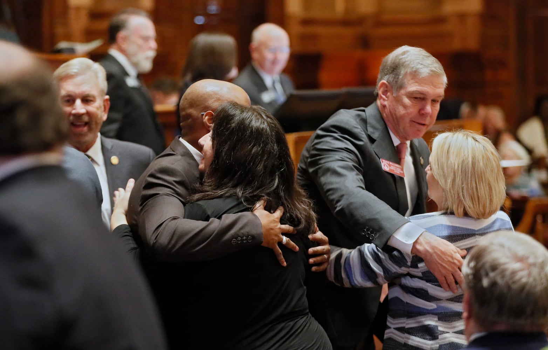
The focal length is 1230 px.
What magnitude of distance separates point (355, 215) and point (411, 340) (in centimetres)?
49

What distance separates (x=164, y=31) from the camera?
14156mm

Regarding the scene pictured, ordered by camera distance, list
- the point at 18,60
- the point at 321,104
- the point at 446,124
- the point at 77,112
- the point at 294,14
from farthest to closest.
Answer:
the point at 294,14 → the point at 446,124 → the point at 321,104 → the point at 77,112 → the point at 18,60

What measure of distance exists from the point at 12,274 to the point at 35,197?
0.14 m

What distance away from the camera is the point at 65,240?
1.89 m

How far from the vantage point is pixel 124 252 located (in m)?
2.16

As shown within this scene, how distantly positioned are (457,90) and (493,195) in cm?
1194

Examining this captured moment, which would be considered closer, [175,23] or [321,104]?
[321,104]

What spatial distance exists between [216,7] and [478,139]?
36.5ft

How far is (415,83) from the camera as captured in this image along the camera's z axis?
15.9ft

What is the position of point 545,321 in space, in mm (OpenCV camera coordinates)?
(593, 320, 2689)

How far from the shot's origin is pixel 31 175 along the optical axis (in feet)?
6.35

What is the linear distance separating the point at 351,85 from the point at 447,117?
214 cm

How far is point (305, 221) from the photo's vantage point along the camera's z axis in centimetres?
390

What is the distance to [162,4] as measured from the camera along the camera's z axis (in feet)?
46.8

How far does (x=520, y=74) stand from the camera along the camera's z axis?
16.3 m

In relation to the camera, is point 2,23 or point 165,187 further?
point 2,23

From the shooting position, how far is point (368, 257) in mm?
4332

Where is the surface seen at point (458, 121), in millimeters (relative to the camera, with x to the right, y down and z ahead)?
(1293, -371, 8625)

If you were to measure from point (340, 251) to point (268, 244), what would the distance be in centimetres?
97

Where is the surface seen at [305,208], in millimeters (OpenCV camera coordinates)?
(101, 106, 3955)

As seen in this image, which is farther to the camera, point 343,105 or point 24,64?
point 343,105

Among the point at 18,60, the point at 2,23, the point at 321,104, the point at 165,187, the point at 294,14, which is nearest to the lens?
the point at 18,60
